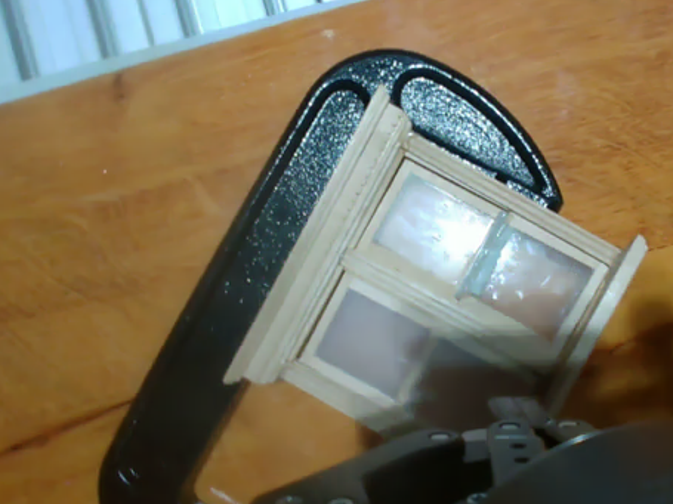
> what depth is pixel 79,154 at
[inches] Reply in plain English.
In this image, the depth of pixel 79,154 is roughly 14.4 in.
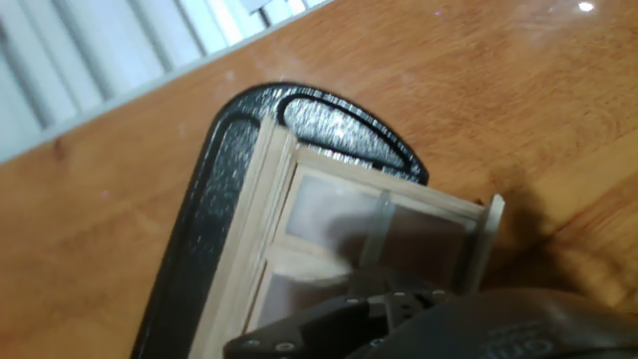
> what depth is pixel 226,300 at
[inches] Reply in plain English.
In this image, the depth of pixel 226,300 is roughly 10.4 in.
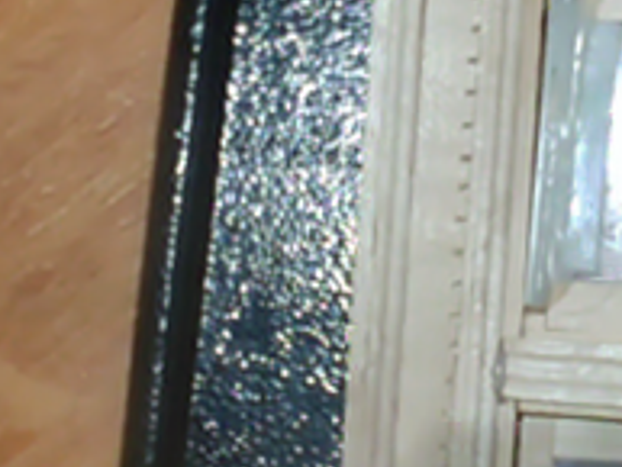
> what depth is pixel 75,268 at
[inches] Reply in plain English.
In this image, the depth of pixel 75,268 is roughly 9.6 in.
